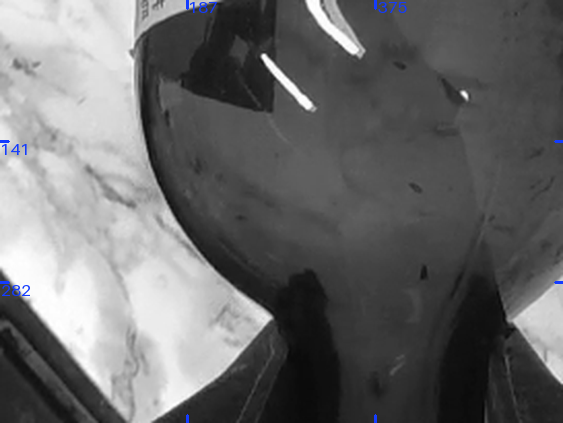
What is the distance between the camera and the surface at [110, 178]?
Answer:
37.3 cm.
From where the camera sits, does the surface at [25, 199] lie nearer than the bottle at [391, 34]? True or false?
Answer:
False.
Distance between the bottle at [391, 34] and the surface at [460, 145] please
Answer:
1.5 cm.
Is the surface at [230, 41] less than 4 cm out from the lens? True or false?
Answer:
False.
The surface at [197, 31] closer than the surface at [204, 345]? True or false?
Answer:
True.
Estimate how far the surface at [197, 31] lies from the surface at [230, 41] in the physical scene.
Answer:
0.5 cm.
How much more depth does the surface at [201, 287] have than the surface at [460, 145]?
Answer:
26.2 cm.
